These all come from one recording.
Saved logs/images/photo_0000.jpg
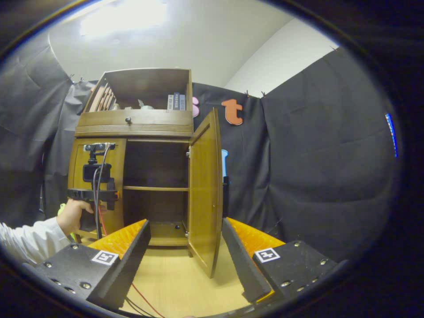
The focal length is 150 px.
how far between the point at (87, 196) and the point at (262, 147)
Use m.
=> 1.147
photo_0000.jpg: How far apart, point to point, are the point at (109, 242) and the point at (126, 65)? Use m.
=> 2.441
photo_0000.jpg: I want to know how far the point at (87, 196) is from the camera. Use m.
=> 0.221
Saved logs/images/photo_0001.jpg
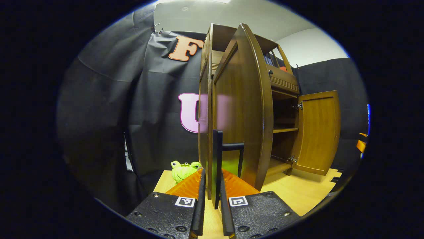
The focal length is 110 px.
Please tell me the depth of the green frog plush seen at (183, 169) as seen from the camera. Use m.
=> 0.386
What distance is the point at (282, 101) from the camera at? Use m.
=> 0.597
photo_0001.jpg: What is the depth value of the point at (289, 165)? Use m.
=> 0.503
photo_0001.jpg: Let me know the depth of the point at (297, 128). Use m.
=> 0.465
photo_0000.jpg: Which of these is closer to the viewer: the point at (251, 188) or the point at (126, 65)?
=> point at (251, 188)
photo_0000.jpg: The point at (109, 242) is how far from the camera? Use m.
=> 0.075
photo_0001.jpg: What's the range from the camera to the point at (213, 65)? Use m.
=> 0.336
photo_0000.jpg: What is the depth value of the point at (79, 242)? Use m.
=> 0.321
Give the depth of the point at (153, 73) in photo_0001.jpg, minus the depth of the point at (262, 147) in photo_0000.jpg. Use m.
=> -0.590
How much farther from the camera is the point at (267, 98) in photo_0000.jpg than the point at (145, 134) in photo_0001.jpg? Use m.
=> 0.715
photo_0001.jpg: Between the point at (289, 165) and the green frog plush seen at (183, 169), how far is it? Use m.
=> 0.654
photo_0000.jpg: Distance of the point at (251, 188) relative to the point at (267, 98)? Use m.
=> 0.963
